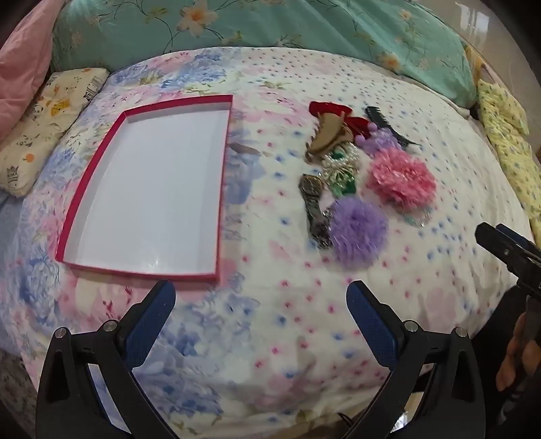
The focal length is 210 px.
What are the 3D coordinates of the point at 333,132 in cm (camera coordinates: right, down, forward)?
(10.2, -12.4, 26.0)

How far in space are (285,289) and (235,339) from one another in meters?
0.066

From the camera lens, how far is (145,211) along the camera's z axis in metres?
0.220

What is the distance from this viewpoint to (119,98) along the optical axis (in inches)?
14.10

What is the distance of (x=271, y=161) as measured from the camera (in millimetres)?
266

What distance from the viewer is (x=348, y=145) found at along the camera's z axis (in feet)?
0.884

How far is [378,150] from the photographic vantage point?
255 millimetres

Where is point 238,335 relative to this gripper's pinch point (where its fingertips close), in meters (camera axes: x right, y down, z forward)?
(-0.020, 0.068, 0.037)

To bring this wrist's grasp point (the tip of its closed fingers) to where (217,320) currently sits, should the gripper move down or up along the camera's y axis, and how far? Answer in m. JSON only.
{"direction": "down", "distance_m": 0.055}

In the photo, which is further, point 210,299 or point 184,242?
point 184,242

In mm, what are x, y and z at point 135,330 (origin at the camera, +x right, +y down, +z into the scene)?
(-50, 43, 64)

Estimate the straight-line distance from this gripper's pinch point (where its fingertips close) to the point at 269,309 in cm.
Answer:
6.7

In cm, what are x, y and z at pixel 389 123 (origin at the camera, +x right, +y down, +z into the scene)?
(24.9, -19.2, 31.7)

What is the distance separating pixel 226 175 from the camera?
250mm

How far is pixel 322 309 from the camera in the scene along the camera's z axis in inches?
7.16

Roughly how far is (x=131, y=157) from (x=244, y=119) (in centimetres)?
18.7

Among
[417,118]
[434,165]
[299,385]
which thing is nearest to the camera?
[299,385]

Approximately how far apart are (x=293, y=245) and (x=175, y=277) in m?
0.120

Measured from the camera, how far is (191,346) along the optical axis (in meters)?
0.160

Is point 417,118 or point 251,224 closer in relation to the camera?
point 251,224

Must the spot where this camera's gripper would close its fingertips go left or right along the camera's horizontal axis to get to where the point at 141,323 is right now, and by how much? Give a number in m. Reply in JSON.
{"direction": "left", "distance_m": 0.049}

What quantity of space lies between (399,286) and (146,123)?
1.436ft

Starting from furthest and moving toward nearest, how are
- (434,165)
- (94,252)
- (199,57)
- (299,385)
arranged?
1. (199,57)
2. (434,165)
3. (94,252)
4. (299,385)

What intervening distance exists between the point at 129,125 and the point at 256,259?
0.332 m

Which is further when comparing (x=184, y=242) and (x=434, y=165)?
(x=434, y=165)

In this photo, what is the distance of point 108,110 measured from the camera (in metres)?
0.337

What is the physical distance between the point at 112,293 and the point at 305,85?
508 mm
